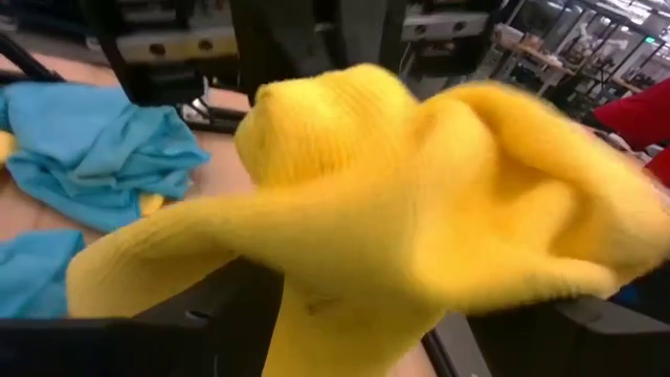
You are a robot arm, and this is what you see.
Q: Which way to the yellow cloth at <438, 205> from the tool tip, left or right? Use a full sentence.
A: Measured against the claw, the yellow cloth at <438, 205> lies right.
